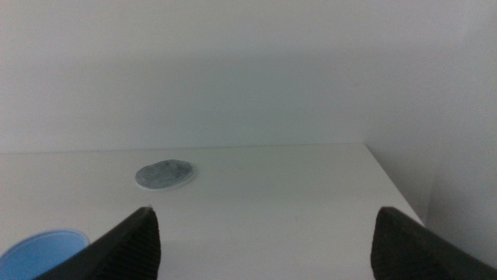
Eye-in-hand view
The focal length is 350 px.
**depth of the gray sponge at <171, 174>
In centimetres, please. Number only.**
56.5

